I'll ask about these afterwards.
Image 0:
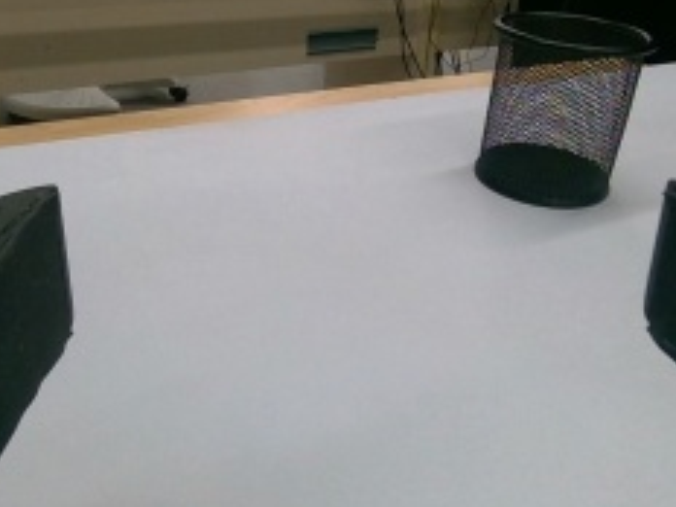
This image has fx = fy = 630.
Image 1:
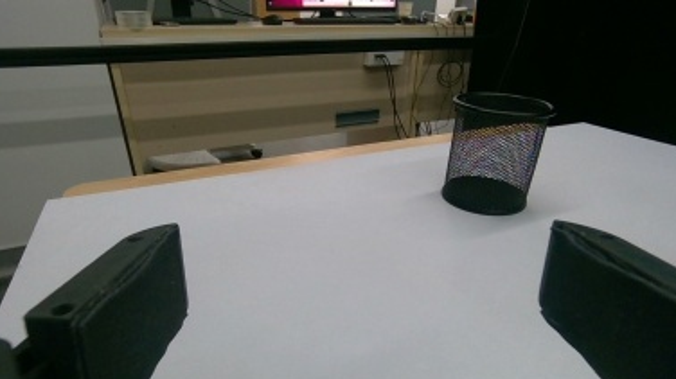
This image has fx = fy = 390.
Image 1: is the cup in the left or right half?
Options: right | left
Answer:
right
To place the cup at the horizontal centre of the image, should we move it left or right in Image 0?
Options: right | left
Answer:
left
